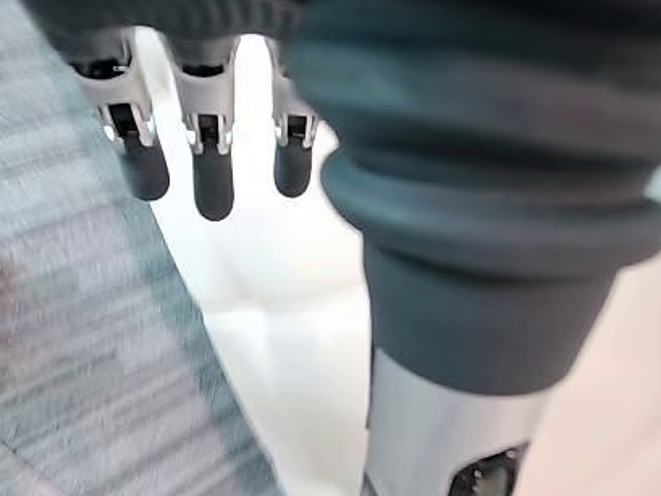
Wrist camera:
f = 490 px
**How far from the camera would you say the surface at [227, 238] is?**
The camera is 375 millimetres from the surface at [227, 238].

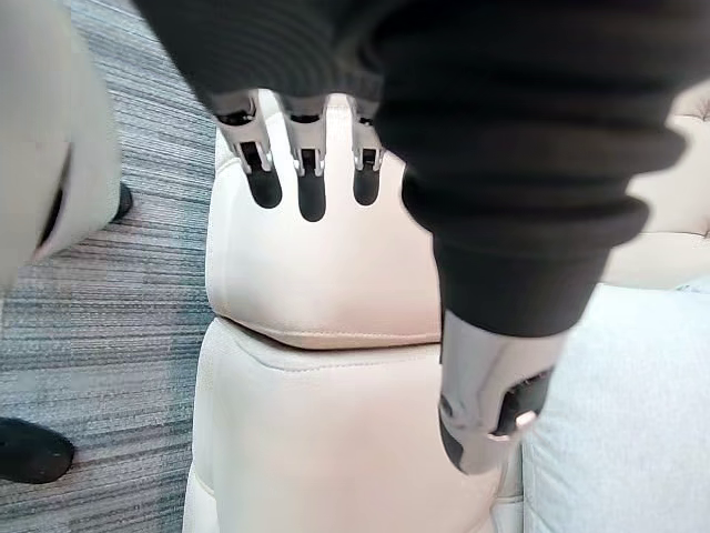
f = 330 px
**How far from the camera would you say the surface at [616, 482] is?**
The camera is 317 millimetres from the surface at [616, 482].

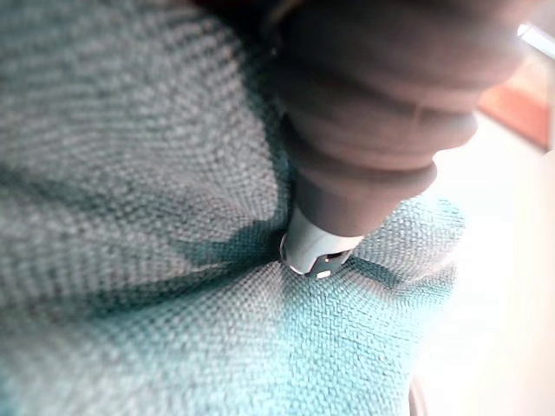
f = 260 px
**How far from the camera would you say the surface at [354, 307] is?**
The camera is 98 millimetres from the surface at [354, 307].

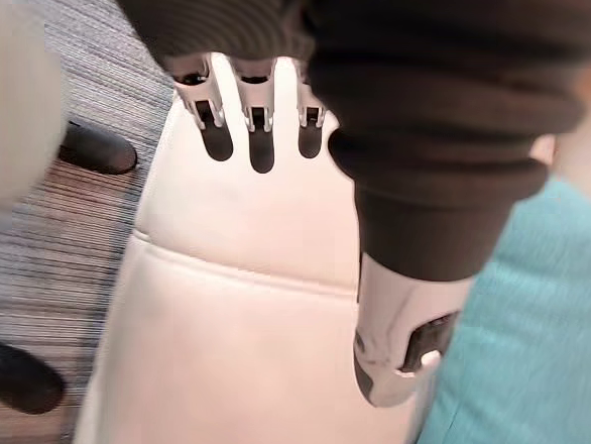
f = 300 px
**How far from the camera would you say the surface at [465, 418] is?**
The camera is 289 millimetres from the surface at [465, 418].

